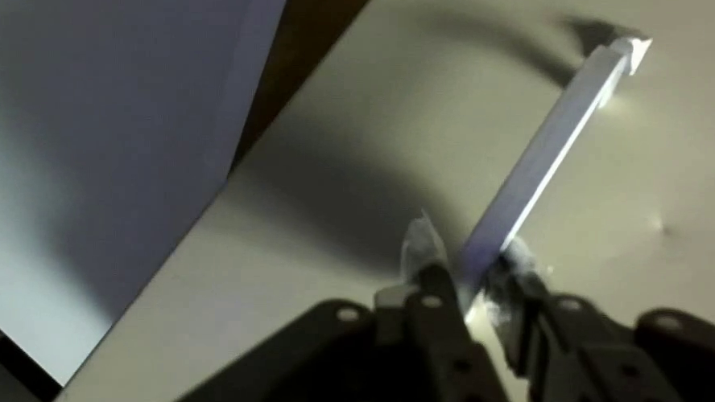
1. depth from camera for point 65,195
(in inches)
Roughly 21.6 inches.
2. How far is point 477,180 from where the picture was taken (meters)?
Point 477,180 sits about 0.213 meters away.
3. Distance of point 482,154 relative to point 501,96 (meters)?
Approximately 0.023 meters.
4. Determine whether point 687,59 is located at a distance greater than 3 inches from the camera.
yes
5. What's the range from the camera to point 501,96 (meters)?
About 0.218 meters from the camera.
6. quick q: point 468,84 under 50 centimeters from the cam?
yes
